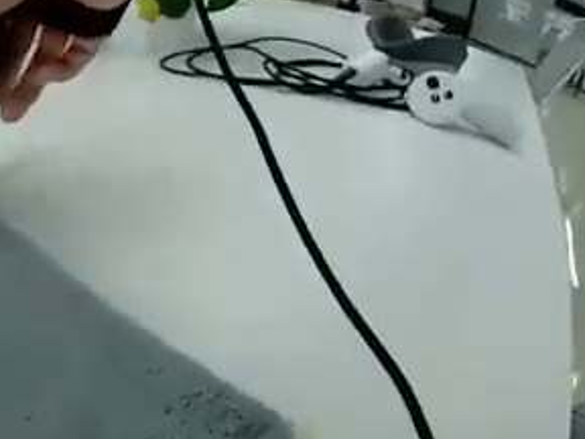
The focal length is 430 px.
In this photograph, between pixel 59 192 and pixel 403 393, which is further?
pixel 59 192

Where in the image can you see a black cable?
(332, 281)

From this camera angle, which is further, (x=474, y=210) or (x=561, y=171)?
(x=561, y=171)

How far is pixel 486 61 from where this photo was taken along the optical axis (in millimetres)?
1108

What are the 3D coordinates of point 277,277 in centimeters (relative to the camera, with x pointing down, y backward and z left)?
(2.7, -20.3, 0.7)

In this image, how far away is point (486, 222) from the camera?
0.287 metres

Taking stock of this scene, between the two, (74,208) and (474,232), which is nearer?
(74,208)

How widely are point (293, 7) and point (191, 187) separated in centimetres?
127.3

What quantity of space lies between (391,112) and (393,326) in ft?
1.048

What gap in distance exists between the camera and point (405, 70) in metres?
0.562

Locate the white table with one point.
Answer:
[453, 261]

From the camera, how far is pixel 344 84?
471 millimetres

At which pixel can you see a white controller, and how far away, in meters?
(453, 98), 0.429 meters

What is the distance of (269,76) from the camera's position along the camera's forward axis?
49.7 cm

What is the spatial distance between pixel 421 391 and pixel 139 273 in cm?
13.6

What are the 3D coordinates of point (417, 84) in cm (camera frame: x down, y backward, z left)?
(-15.3, -44.9, -13.7)

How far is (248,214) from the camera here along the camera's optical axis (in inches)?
9.60

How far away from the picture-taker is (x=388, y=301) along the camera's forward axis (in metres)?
0.201

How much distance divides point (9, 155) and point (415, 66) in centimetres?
52.1

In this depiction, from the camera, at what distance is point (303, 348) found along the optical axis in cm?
16.9
